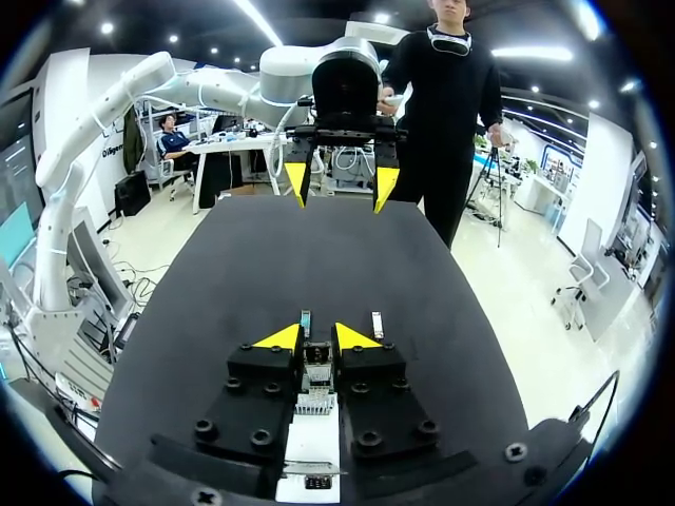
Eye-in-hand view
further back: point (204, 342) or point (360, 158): point (360, 158)
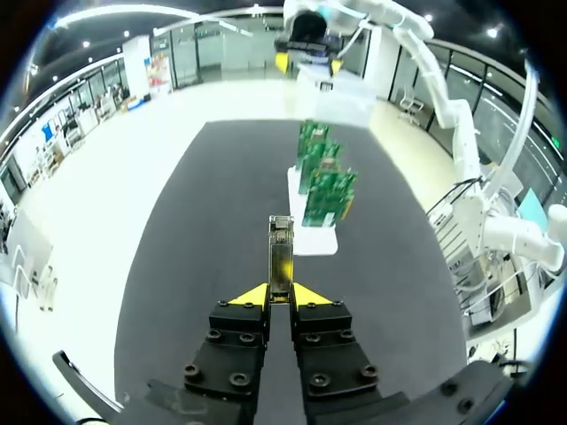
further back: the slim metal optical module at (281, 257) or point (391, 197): point (391, 197)
